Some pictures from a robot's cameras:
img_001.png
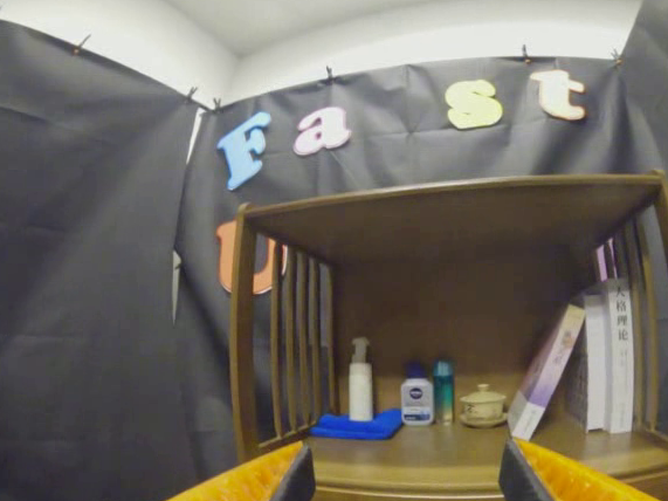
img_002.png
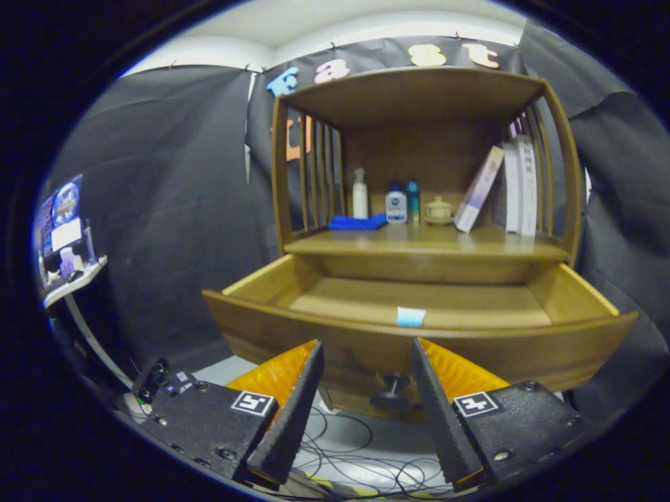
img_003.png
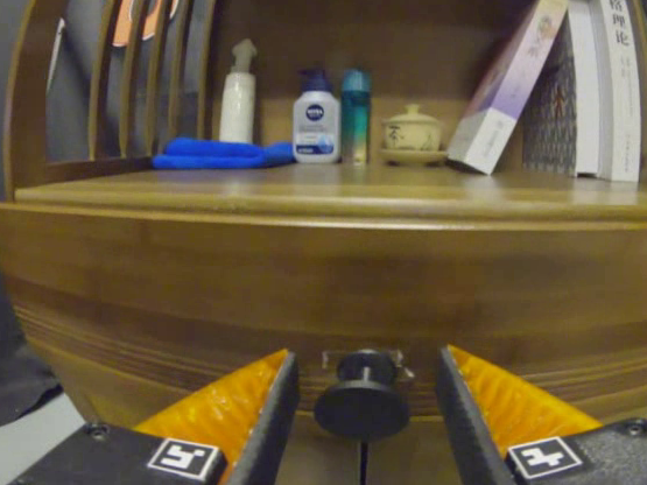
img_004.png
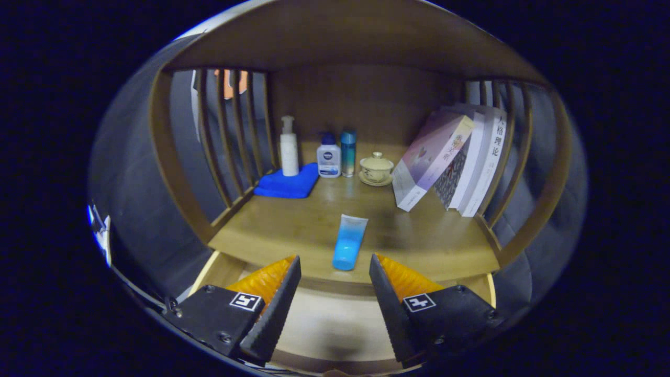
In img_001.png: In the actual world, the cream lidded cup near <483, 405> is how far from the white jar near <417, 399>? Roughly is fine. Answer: In the real scene, the cream lidded cup near <483, 405> and the white jar near <417, 399> are separated by 0.13 m, point to point.
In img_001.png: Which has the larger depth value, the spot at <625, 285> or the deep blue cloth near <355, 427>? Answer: Between the spot at <625, 285> and the deep blue cloth near <355, 427>, the greater distance from the camera belongs to the deep blue cloth near <355, 427>.
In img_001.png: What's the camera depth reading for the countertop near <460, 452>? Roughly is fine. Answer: The distance from the camera to the countertop near <460, 452> is 0.43 m.
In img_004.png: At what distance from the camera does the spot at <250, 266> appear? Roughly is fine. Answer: Along the camera's viewing axis, the spot at <250, 266> is 0.30 m out.
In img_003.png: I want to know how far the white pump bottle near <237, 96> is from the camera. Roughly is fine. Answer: The estimated depth of the white pump bottle near <237, 96> from the camera is 0.45 m.
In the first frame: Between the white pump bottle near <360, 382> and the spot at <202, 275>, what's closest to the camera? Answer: Between the white pump bottle near <360, 382> and the spot at <202, 275>, the one more in the foreground is the white pump bottle near <360, 382>.
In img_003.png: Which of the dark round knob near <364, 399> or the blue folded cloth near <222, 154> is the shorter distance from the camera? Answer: Checking the dark round knob near <364, 399> against the blue folded cloth near <222, 154>, the one with less depth is the dark round knob.
